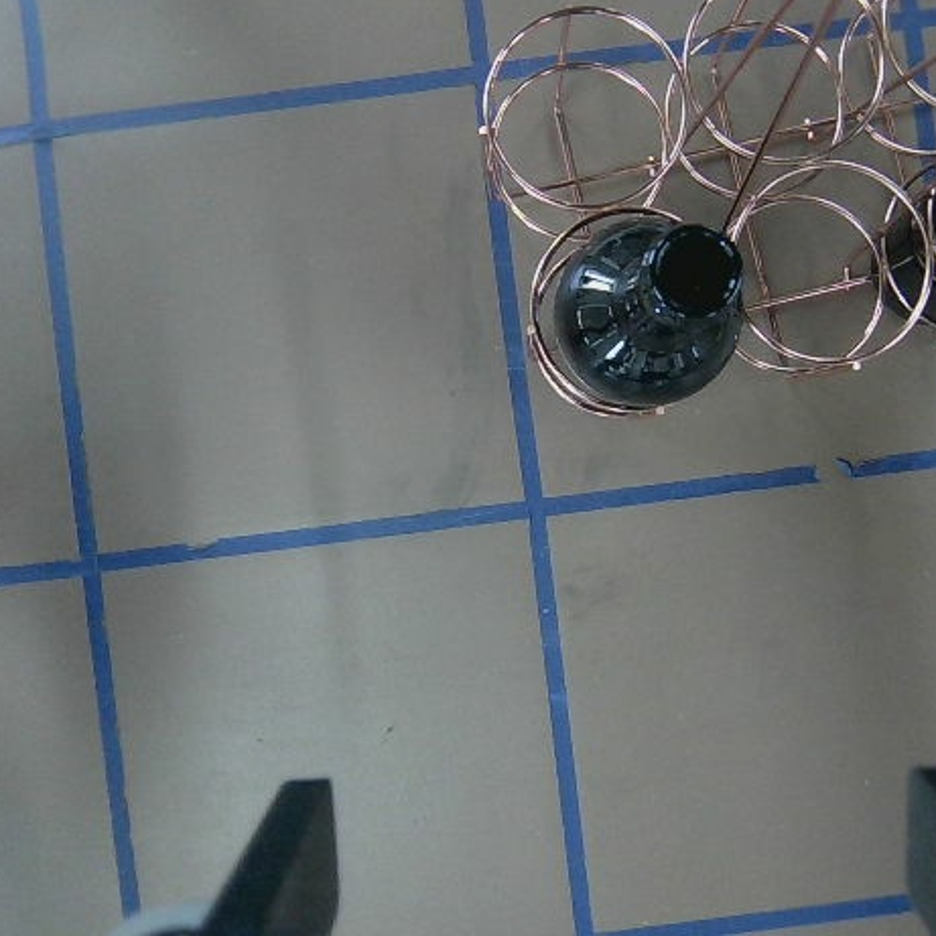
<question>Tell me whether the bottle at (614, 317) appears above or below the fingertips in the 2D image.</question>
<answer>In the 2D image, the bottle at (614, 317) is above the fingertips.</answer>
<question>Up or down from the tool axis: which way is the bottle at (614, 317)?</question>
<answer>Go up.</answer>
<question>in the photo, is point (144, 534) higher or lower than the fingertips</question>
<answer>In the photo, point (144, 534) appears higher than the fingertips.</answer>
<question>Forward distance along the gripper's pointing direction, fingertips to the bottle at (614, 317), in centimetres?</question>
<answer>Still 18.0cm.</answer>
